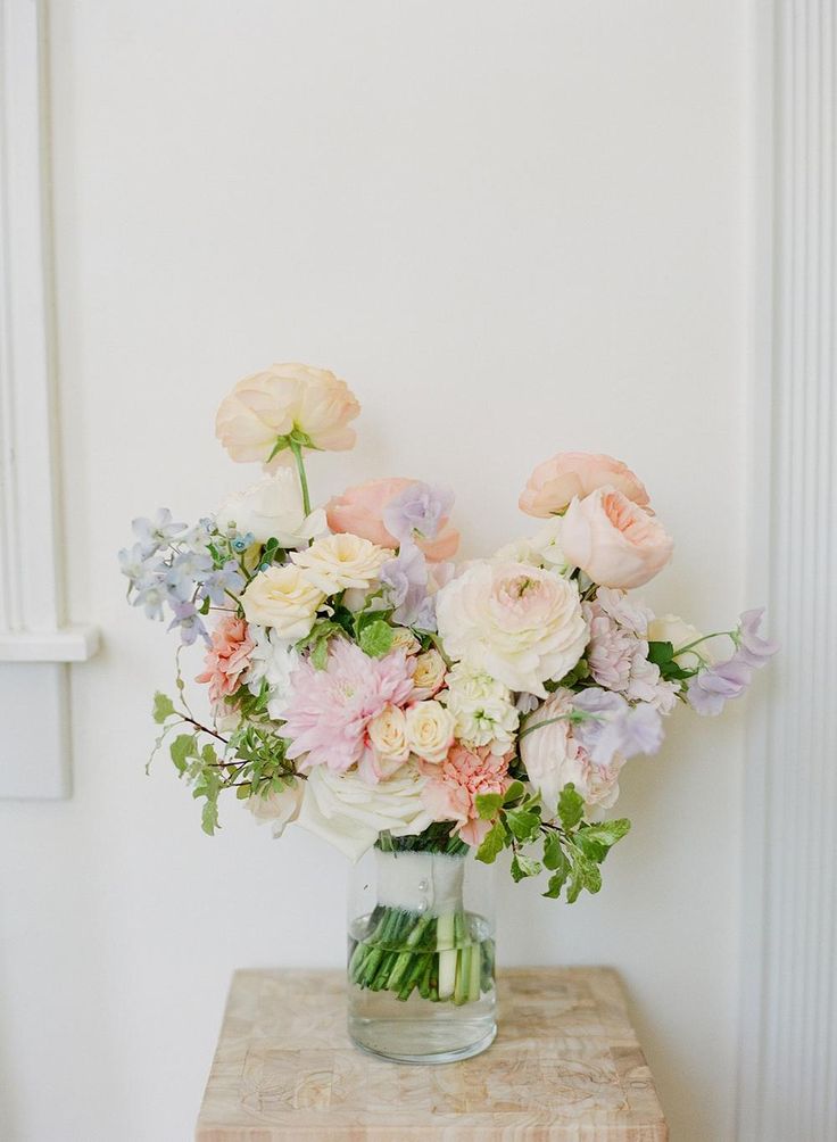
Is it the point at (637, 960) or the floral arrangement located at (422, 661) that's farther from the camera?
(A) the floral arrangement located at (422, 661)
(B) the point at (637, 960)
(B) the point at (637, 960)

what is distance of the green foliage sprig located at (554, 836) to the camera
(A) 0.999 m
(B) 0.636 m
(A) 0.999 m

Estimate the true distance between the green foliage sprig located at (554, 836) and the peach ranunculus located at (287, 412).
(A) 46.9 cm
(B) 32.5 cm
(B) 32.5 cm

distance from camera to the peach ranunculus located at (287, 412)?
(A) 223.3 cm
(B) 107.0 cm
(B) 107.0 cm

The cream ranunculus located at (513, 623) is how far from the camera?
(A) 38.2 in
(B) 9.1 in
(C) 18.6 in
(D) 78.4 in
(A) 38.2 in

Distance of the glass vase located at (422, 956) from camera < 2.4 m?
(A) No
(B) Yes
(B) Yes

